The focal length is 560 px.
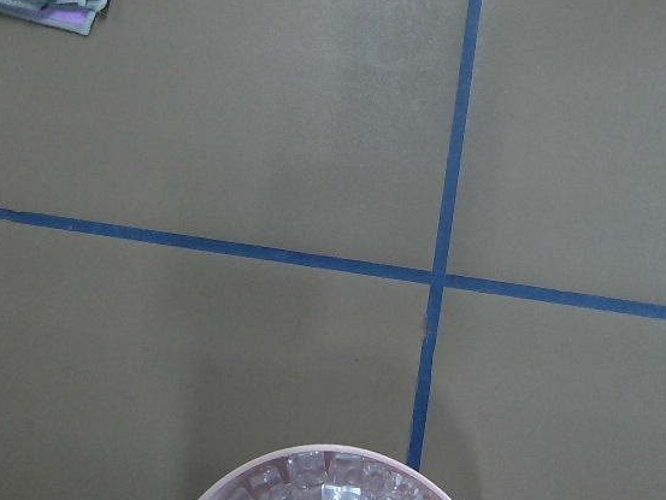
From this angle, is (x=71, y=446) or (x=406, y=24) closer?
(x=71, y=446)

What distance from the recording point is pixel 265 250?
0.43 metres

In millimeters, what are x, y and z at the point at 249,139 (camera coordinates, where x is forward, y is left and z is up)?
(440, 66, 88)

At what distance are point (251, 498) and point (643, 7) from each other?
0.47 metres

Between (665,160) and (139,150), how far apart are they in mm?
409

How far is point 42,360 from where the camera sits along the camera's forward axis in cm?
42.3

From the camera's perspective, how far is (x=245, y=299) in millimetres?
425

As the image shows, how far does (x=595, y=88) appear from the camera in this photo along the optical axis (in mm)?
436

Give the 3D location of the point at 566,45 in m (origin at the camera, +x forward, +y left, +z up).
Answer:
(0.441, -0.184, 0.162)

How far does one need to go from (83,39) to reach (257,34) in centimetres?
14.4

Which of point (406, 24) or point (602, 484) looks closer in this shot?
point (602, 484)

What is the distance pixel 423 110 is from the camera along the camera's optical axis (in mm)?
439

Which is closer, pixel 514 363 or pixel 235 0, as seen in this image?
pixel 514 363

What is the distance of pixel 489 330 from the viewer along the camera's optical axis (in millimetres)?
417

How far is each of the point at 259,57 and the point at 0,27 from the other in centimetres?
22.1

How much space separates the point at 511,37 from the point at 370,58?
11.3 centimetres

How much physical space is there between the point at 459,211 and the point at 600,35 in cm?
18.1

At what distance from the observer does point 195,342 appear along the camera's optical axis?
1.384ft

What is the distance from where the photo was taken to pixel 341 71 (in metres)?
0.45

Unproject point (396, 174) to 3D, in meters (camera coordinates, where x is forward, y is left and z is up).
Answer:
(0.433, -0.050, 0.059)

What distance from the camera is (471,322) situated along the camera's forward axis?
0.42 metres
